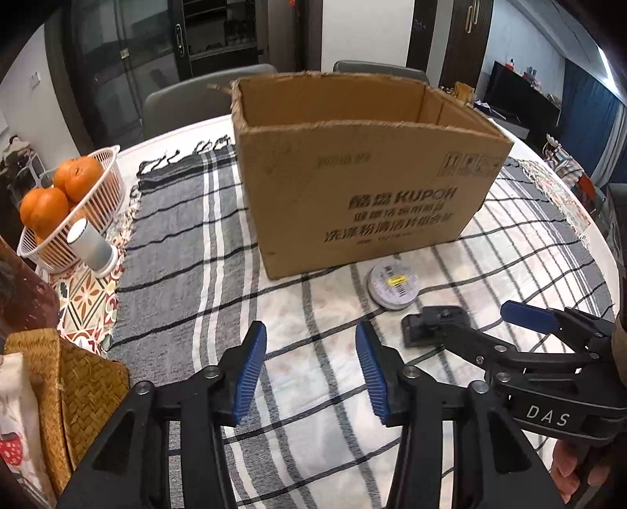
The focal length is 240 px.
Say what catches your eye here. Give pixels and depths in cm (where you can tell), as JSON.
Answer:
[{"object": "cardboard box", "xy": [361, 195], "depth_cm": 15.9}, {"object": "woven mat", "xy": [78, 383]}, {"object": "round tin", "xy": [393, 285], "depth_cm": 20.7}, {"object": "checked cloth", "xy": [188, 250], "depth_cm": 24.8}, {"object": "white cylinder", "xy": [90, 246]}, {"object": "table", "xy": [173, 136], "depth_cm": 43.0}]

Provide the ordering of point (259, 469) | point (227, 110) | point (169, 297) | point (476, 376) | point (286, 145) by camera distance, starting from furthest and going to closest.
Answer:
point (227, 110)
point (169, 297)
point (476, 376)
point (259, 469)
point (286, 145)

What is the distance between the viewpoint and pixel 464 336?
0.11m

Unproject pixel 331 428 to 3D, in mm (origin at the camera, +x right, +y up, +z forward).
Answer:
(16, -127, 157)

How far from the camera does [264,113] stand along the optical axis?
21.3 cm

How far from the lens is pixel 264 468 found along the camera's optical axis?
13.6 centimetres

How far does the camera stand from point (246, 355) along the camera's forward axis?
92 millimetres

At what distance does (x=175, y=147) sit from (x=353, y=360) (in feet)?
1.64

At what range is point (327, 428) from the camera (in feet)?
0.52

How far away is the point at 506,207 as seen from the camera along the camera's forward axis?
0.31 metres

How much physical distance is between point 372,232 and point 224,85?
0.55 metres

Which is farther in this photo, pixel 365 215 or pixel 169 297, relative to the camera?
pixel 169 297

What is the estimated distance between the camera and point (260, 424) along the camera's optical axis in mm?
158

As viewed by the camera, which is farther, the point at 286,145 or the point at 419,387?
the point at 286,145

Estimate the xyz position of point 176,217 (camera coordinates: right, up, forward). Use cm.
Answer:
(-17.7, 6.4, 27.8)

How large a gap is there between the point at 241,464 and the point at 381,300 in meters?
0.18

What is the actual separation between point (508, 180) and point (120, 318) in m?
0.70

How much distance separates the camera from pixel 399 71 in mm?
545
